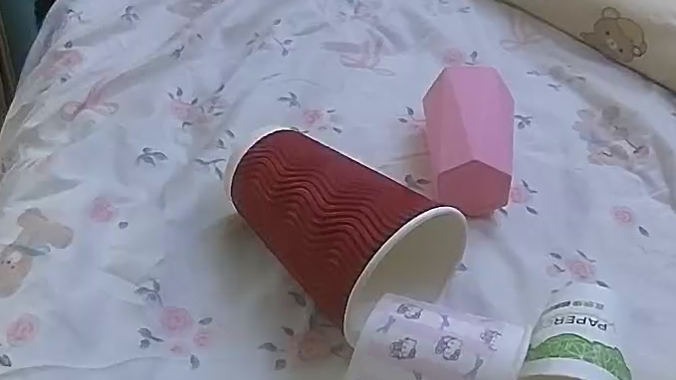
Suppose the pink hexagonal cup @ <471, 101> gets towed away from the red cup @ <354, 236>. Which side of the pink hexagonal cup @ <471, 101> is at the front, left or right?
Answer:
Right
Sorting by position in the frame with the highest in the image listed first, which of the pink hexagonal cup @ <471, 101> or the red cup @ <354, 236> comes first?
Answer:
The pink hexagonal cup
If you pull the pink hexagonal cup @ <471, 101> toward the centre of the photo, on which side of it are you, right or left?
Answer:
Left
